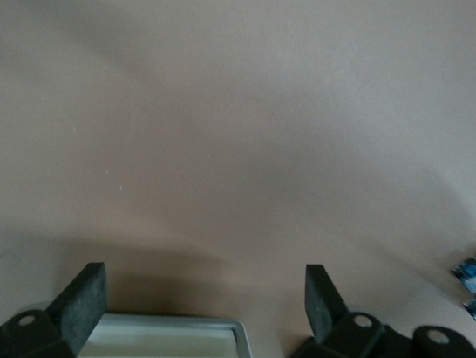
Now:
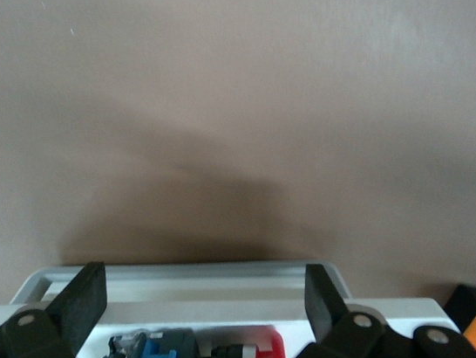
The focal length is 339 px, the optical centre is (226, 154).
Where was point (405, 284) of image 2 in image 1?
[281, 333]
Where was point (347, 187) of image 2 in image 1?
[260, 283]
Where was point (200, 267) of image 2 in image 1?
[163, 318]
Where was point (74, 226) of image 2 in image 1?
hidden
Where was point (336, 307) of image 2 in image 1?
on the gripper
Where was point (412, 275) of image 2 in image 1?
[286, 329]
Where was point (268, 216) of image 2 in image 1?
[211, 293]
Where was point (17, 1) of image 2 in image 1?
[90, 167]
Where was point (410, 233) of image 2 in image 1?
[289, 308]
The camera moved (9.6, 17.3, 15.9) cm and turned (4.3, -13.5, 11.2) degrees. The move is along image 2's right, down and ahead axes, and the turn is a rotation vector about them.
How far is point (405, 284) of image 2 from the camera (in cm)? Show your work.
Same point in image 1: (281, 333)
Lens distortion: small
Corrected for the turn = (281, 333) rotated by (-4.3, 13.5, -11.2) degrees = (415, 360)
Parallax in y = 360 − 284 = 76 px
Pixels from centre = 360 − 154 = 206 px
Depth = (focal length × move down − pixels from centre × move ahead) ÷ parallax = (339 × 17.3 − 206 × 15.9) ÷ 76 = (5864.7 − 3275.4) ÷ 76 = 2589.3 ÷ 76 = 34.1 cm
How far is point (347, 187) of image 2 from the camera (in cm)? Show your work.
Same point in image 1: (260, 283)
Lens distortion: small
Corrected for the turn = (260, 283) rotated by (-4.3, 13.5, -11.2) degrees = (377, 304)
Parallax in y = 304 − 187 = 117 px
Pixels from centre = 304 − 154 = 150 px
Depth = (focal length × move down − pixels from centre × move ahead) ÷ parallax = (339 × 17.3 − 150 × 15.9) ÷ 117 = (5864.7 − 2385) ÷ 117 = 3479.7 ÷ 117 = 29.7 cm
